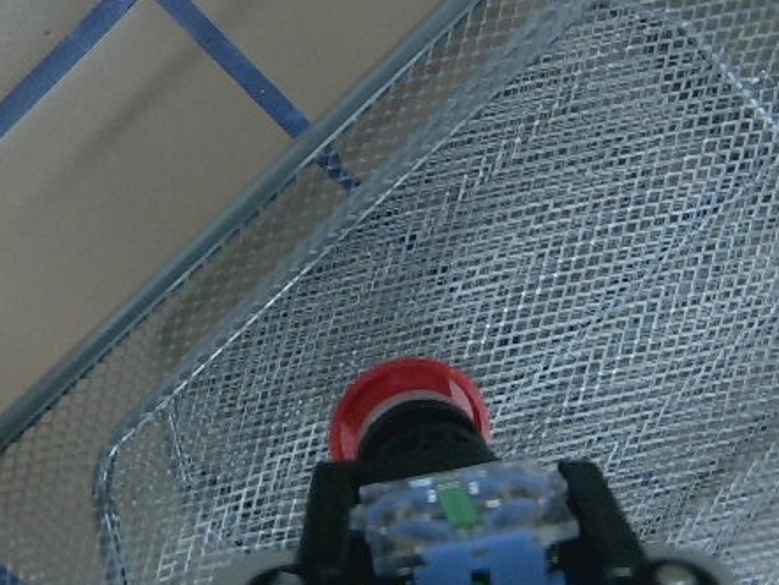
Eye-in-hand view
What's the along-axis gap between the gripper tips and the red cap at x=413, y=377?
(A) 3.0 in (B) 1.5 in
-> B
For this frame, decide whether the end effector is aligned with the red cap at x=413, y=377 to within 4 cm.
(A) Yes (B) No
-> A
